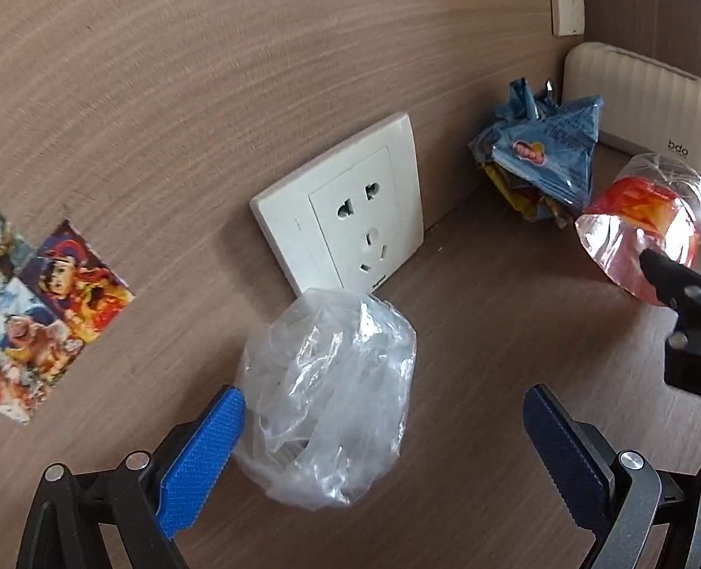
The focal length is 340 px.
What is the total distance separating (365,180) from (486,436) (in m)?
0.121

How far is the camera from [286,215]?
127 millimetres

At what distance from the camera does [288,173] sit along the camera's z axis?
130mm

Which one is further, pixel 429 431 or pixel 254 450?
pixel 429 431

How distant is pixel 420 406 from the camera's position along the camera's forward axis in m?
0.140

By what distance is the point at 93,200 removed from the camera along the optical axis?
8.3cm

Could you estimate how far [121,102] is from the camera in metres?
0.075

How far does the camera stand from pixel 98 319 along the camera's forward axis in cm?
9.9

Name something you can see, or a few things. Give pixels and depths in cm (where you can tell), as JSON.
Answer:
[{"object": "crumpled clear bag", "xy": [327, 403]}, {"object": "worktop", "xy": [492, 537], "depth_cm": 9.4}, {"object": "bottle", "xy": [642, 231], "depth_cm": 11.6}, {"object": "socket", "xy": [347, 211], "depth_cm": 14.6}, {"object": "blue wrapper", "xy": [548, 158], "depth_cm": 16.0}]

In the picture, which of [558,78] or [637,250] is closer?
[637,250]

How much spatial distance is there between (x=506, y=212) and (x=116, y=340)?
227 mm

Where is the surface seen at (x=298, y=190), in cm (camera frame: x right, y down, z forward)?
(-2.0, -3.6, 12.5)

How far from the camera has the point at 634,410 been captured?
10.5cm

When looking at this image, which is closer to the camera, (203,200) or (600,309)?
(203,200)

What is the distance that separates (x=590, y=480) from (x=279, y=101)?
0.491 feet

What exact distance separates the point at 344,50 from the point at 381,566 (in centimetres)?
20.3

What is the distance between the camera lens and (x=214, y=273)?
12.7 centimetres

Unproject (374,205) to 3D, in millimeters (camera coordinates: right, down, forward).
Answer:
(11, -37, 155)
